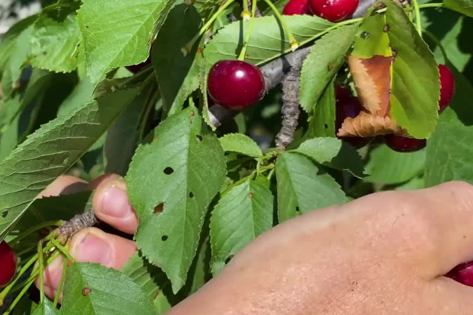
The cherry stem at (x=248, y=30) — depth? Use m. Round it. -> Depth: 0.25 m.
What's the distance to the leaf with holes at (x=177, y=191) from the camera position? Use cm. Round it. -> Somewhere near 24 cm.
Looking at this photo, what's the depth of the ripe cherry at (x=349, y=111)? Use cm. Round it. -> I'd say 27 cm.
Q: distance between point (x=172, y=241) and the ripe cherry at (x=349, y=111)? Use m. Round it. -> Best guess: 0.08 m.
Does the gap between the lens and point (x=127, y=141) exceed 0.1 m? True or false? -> true
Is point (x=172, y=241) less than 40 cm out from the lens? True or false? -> true
